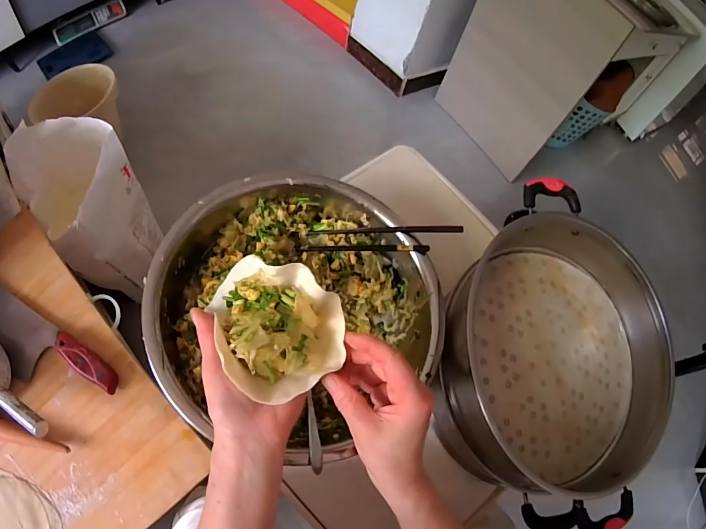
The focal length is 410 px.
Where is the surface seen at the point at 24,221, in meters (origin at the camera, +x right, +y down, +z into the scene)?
(-0.491, -0.089, 0.480)

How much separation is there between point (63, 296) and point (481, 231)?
24.54 inches

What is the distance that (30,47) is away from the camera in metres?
1.166

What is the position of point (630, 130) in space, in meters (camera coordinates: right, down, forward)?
(1.355, -0.693, 1.574)

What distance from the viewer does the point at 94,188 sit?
0.535 m

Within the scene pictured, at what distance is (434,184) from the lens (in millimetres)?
664

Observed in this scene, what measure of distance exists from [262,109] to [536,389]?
1157 mm

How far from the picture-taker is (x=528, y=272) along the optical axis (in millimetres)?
543

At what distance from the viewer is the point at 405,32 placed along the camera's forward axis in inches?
44.89

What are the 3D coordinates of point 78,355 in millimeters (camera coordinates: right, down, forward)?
(-321, 100, 398)

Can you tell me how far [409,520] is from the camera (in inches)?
11.82

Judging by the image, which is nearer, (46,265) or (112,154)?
(46,265)

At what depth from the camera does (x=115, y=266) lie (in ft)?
2.233

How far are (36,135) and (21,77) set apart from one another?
3.616 feet

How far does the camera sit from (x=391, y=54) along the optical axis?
1.249 meters

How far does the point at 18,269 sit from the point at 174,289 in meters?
0.269

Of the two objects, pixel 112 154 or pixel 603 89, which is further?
pixel 603 89

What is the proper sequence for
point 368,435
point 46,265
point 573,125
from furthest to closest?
point 573,125 → point 46,265 → point 368,435

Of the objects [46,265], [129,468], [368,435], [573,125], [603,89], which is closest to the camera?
[368,435]

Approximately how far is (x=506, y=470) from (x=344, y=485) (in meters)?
0.202

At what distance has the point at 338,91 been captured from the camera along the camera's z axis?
1349 mm

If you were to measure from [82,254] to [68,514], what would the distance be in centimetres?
42.8
